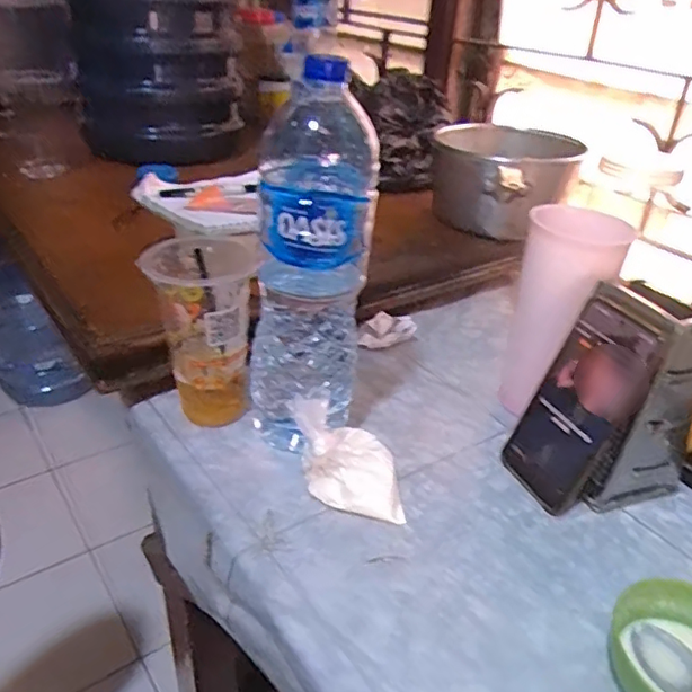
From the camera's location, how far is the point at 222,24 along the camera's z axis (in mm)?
950

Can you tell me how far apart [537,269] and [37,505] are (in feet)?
4.483

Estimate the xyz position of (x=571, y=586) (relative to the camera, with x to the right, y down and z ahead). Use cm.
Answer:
(16.3, 17.4, 45.7)

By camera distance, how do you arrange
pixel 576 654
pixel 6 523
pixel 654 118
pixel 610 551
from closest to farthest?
1. pixel 576 654
2. pixel 610 551
3. pixel 654 118
4. pixel 6 523

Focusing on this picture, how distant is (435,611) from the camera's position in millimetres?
427

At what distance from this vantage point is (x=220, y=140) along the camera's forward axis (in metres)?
1.053

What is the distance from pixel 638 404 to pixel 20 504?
144.2cm

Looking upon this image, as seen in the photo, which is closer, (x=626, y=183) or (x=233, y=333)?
(x=233, y=333)

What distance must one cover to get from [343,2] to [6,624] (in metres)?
1.385

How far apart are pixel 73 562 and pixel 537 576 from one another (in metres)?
1.247

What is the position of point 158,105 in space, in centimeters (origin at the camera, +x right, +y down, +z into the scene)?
(-29.1, -37.4, 98.2)

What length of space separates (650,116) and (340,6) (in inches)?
23.94

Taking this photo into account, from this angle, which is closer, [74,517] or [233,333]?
[233,333]

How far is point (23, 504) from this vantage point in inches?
58.21

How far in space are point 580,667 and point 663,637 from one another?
5.7 centimetres

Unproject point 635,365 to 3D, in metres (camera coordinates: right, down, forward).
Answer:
(0.212, 0.014, 0.465)

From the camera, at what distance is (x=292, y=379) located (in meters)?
0.518

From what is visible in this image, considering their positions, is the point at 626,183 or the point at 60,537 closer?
the point at 626,183

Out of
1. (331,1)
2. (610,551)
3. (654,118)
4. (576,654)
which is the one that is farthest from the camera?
(331,1)

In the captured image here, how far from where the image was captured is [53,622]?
4.344 ft

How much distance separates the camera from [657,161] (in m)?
0.807

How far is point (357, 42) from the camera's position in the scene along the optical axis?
121.2 cm

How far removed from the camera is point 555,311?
1.763 feet
